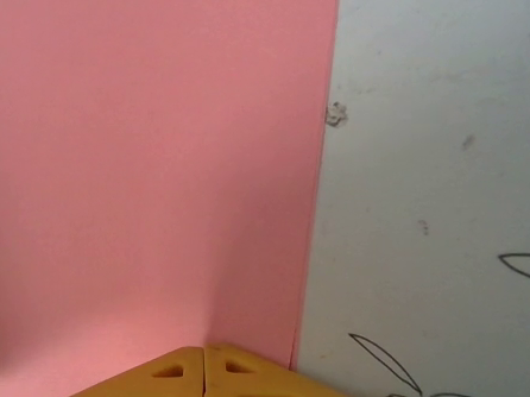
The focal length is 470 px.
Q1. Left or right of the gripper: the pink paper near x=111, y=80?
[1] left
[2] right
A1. [1] left

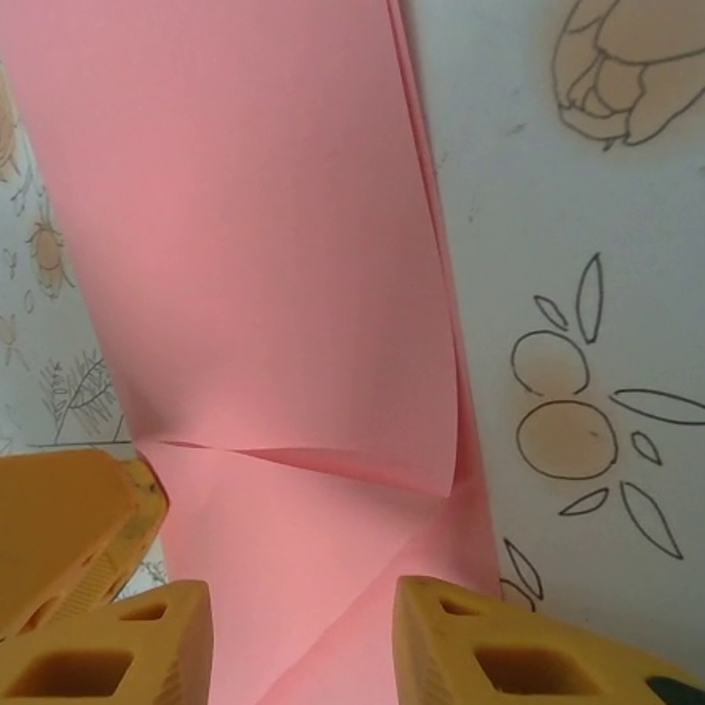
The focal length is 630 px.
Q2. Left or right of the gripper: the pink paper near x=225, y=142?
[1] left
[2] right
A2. [1] left

